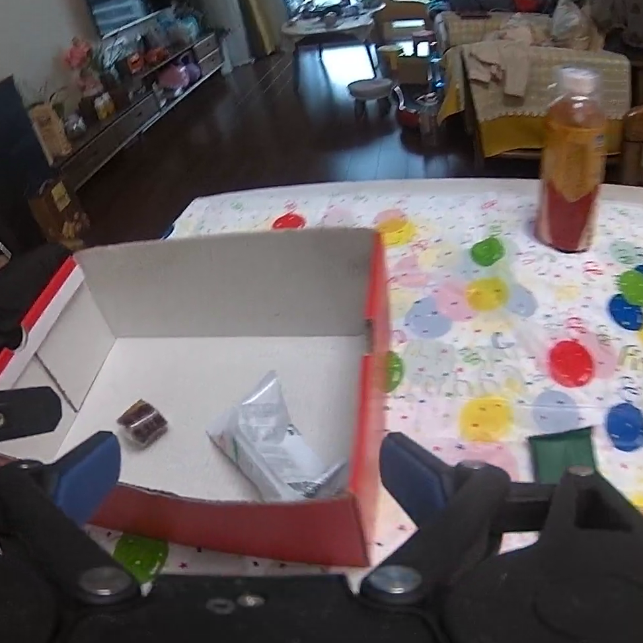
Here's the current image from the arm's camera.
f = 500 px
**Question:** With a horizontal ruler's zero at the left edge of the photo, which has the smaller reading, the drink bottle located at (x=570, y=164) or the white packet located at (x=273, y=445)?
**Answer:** The white packet.

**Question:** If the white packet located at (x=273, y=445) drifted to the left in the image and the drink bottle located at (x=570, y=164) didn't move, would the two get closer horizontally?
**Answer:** No.

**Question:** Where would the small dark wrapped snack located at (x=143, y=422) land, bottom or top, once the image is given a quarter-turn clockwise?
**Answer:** Top.

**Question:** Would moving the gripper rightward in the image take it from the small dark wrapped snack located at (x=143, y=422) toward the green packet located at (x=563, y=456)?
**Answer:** Yes.

